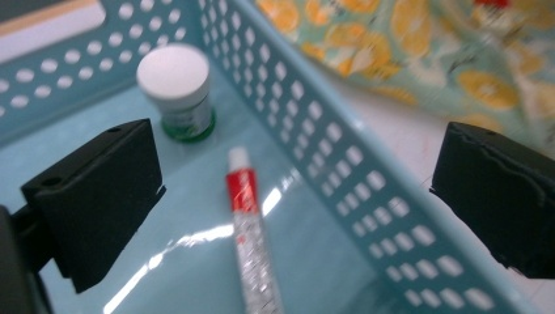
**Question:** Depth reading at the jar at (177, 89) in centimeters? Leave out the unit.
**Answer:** 15.7

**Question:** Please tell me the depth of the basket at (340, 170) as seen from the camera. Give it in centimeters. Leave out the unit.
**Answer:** 15.0

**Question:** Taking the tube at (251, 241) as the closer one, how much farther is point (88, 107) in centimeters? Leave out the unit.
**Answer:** 5.3

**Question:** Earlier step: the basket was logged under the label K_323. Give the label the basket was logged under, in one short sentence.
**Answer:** The basket was logged under the label K_323.

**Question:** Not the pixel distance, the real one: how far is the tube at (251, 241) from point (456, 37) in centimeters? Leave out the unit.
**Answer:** 23.2

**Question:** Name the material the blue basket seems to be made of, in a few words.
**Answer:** Smooth, molded plastic

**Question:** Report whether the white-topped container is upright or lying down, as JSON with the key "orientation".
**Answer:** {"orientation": "upright"}

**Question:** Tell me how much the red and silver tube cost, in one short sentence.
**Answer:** I can't tell the tube's price from the photo.

